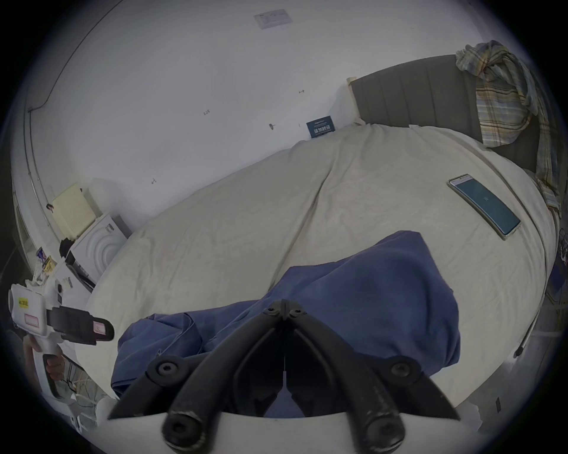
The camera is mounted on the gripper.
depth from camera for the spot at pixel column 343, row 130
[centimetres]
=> 83.2 cm
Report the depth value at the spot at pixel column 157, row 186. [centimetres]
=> 106.3 cm
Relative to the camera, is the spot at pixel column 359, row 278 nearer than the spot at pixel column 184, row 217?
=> yes
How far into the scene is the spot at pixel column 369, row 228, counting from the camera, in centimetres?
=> 23.1 cm
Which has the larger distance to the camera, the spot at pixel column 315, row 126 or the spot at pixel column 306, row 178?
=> the spot at pixel column 315, row 126
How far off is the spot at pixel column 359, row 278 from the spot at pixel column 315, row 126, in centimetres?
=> 112.1 cm
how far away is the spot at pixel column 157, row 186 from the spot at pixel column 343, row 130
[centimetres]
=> 138.3 cm
